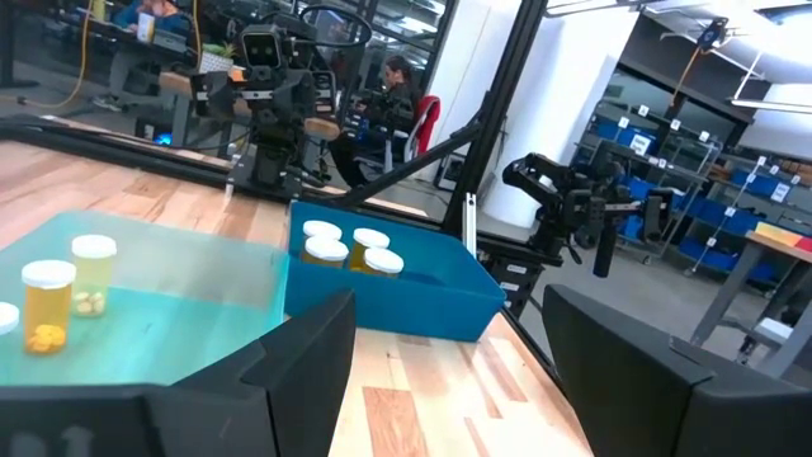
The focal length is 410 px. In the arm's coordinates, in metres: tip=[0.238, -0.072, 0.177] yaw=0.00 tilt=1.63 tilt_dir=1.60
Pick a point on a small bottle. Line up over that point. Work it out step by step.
Small bottle: at (48, 274)
Spot straight below the gripper: below the picture
Error right in the picture ≈ -0.218 m
Error up in the picture ≈ 0.146 m
Picture right, in the arm's axes = (cos(yaw), sin(yaw)) = (cos(0.00), sin(0.00)) = (1.000, 0.000)
Picture up, in the arm's axes = (-sin(yaw), cos(yaw)) = (0.000, 1.000)
Move = error right × picture right + error up × picture up = -0.218 × (1.000, 0.000) + 0.146 × (0.000, 1.000) = (-0.218, 0.146) m
Goal = tip + move = (0.238, -0.072) + (-0.218, 0.146) = (0.020, 0.074) m
Length of the move = √((-0.218)² + 0.146²) = 0.262 m
Lined up before the move (within 0.02 m)? 0.262 ≥ 0.02, so no
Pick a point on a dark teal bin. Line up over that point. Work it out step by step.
Dark teal bin: at (440, 302)
Spot straight below the gripper: below the picture
Error right in the picture ≈ 0.070 m
Error up in the picture ≈ 0.319 m
Picture right, in the arm's axes = (cos(yaw), sin(yaw)) = (cos(0.00), sin(0.00)) = (1.000, 0.000)
Picture up, in the arm's axes = (-sin(yaw), cos(yaw)) = (0.000, 1.000)
Move = error right × picture right + error up × picture up = 0.070 × (1.000, 0.000) + 0.319 × (0.000, 1.000) = (0.070, 0.319) m
Goal = tip + move = (0.238, -0.072) + (0.070, 0.319) = (0.308, 0.247) m
Length of the move = √(0.070² + 0.319²) = 0.327 m
Lined up before the move (within 0.02 m)? 0.327 ≥ 0.02, so no
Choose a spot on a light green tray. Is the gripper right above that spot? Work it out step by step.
Light green tray: at (196, 300)
Spot straight below the gripper: below the picture
Error right in the picture ≈ -0.167 m
Error up in the picture ≈ 0.259 m
Picture right, in the arm's axes = (cos(yaw), sin(yaw)) = (cos(0.00), sin(0.00)) = (1.000, 0.000)
Picture up, in the arm's axes = (-sin(yaw), cos(yaw)) = (0.000, 1.000)
Move = error right × picture right + error up × picture up = -0.167 × (1.000, 0.000) + 0.259 × (0.000, 1.000) = (-0.167, 0.259) m
Goal = tip + move = (0.238, -0.072) + (-0.167, 0.259) = (0.071, 0.187) m
Length of the move = √((-0.167)² + 0.259²) = 0.308 m
Lined up (within 0.02 m)? 0.308 ≥ 0.02, so no
